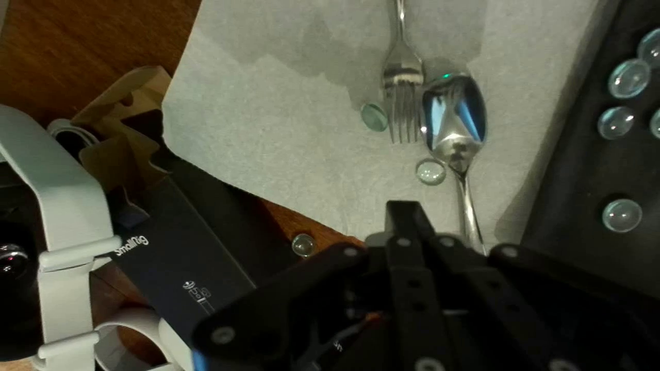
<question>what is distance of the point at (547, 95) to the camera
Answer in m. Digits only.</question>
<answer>0.225</answer>
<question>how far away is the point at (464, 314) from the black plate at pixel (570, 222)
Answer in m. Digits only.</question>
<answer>0.188</answer>
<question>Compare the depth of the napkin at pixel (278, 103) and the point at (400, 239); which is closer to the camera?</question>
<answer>point at (400, 239)</answer>
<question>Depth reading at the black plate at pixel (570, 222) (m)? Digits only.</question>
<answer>0.243</answer>
